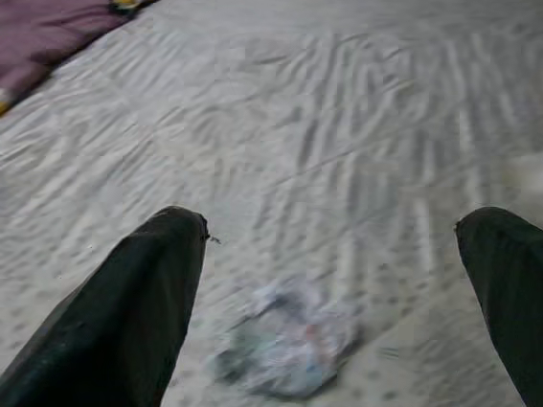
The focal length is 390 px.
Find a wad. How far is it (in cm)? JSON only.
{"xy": [286, 341], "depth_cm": 27.3}
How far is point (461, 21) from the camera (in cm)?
76.0
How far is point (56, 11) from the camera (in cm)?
78.2
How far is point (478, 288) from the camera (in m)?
0.096
